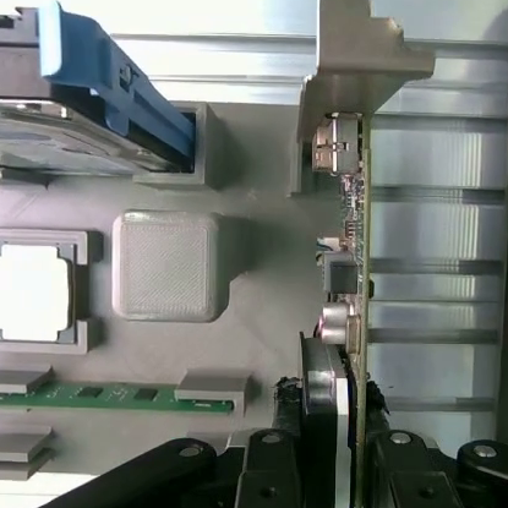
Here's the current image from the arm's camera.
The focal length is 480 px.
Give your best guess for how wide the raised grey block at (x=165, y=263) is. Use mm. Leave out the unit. 29
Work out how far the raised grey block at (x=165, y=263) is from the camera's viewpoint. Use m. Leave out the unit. 0.122
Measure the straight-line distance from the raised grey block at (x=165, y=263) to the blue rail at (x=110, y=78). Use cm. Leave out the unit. 4.9
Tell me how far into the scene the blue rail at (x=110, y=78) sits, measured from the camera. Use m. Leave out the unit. 0.122
